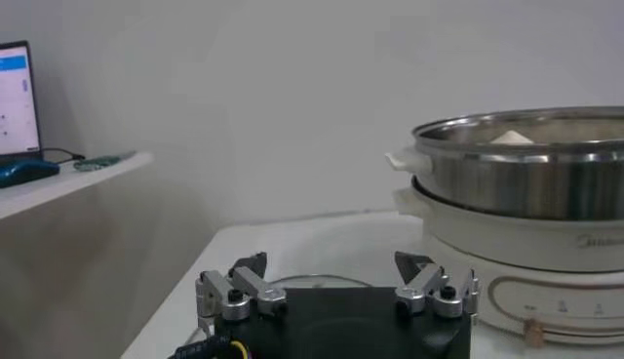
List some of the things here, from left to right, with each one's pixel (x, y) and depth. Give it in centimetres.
1. blue computer mouse: [19, 172], 45.6 cm
2. laptop: [19, 132], 65.8 cm
3. white electric cooker: [541, 280], 31.7 cm
4. stainless steel steamer pot: [564, 163], 27.6 cm

